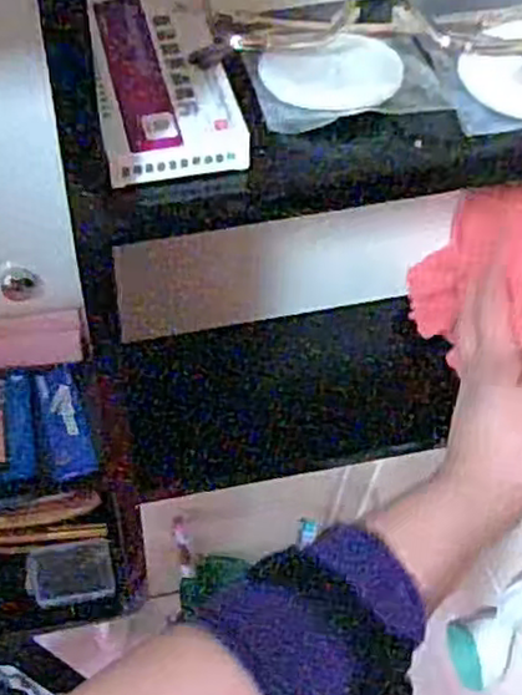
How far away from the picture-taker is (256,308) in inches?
20.52

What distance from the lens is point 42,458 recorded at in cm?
44.1

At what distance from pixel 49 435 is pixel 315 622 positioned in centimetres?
18.2

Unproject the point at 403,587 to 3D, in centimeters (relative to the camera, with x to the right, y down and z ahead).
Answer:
(6.4, 10.8, 36.6)

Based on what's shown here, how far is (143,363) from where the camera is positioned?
0.48m

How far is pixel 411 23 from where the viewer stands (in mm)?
361

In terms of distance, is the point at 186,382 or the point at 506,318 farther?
the point at 186,382

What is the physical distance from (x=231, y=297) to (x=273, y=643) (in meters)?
0.23

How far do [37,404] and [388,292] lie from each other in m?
0.23

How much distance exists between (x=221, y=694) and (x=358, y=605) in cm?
8.5

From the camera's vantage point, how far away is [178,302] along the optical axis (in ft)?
1.63

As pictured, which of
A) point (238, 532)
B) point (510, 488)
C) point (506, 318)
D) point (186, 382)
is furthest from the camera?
point (238, 532)

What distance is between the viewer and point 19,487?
43.8 centimetres

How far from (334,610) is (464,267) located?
226mm

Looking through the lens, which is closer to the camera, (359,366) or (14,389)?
(14,389)

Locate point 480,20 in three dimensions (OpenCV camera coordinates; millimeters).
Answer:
(86, -128, 380)

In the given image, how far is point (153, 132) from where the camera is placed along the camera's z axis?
31.5cm

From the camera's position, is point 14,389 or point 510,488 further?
point 14,389

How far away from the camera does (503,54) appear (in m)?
0.36

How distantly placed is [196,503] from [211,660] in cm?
41.8

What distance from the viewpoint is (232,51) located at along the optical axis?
1.145ft

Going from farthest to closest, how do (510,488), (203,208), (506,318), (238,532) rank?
(238,532)
(506,318)
(510,488)
(203,208)

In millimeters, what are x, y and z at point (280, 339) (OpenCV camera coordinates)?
(11, -3, 528)
